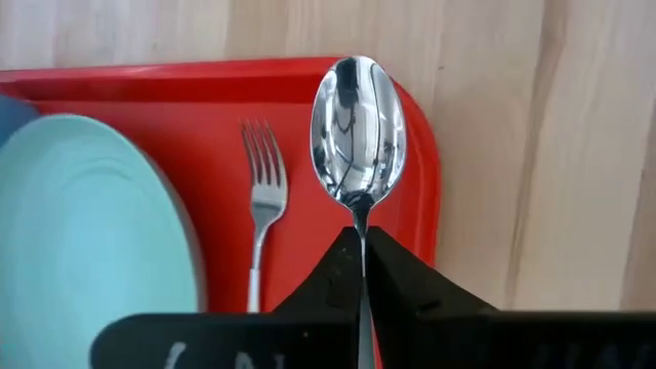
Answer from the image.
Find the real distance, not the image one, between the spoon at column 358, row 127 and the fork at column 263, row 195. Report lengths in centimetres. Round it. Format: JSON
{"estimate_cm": 12}
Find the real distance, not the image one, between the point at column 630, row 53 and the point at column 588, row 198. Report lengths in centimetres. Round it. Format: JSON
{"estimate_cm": 7}
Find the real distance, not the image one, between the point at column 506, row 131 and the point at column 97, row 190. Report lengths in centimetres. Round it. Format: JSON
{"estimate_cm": 30}
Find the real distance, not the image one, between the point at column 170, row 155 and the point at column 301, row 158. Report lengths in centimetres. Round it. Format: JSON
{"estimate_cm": 11}
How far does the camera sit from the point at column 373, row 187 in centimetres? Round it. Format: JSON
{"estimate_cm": 11}
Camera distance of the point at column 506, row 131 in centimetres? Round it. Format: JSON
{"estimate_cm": 17}
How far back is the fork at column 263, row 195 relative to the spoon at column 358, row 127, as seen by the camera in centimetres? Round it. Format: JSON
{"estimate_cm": 10}
